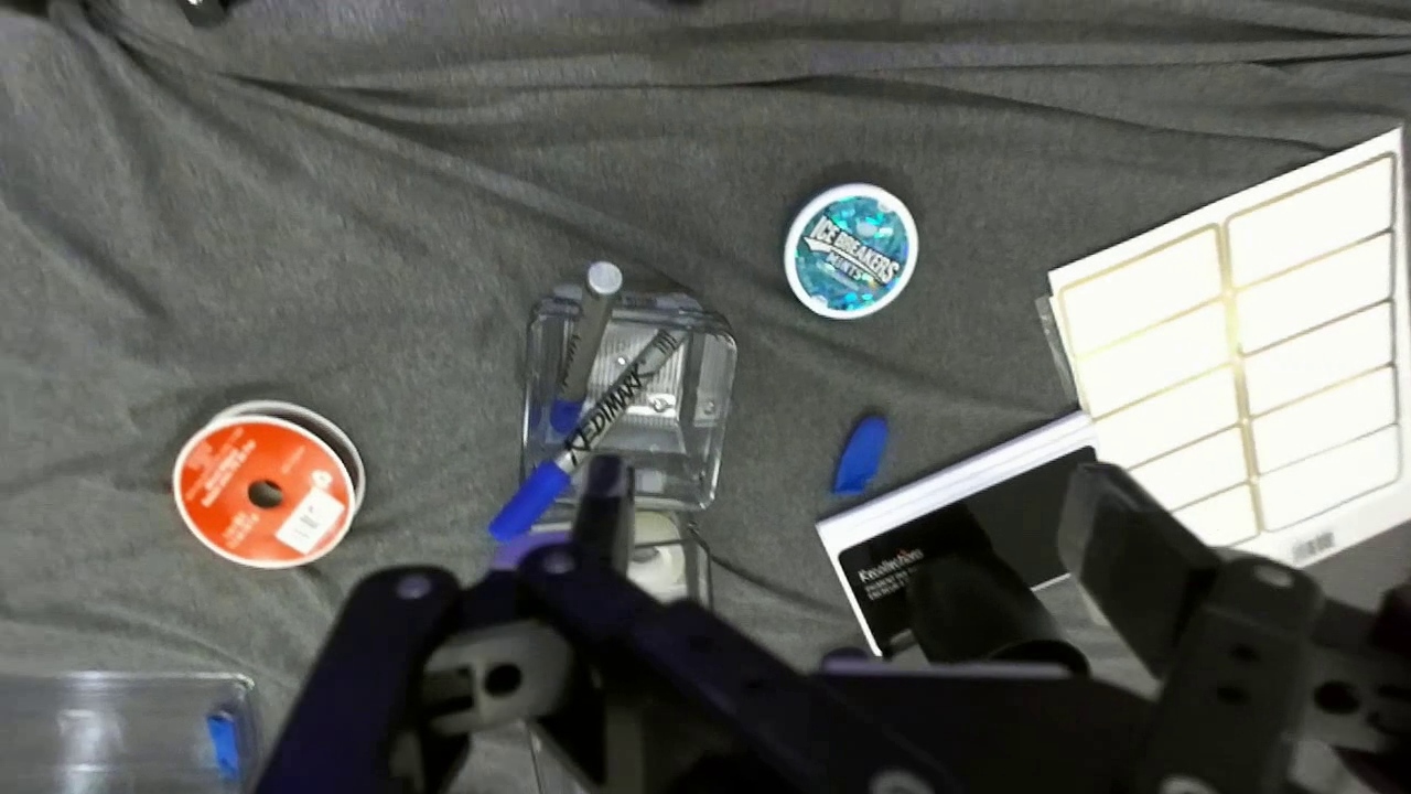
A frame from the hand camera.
What's the minimum gripper opening that fits around the mint tin?
About 7.8 centimeters across.
What's the distance from my viewpoint to the blue-capped silver marker?
Maybe 41.9 centimeters.
How far into the scene is the red spool, counting from the camera?
Close to 48.1 centimeters.
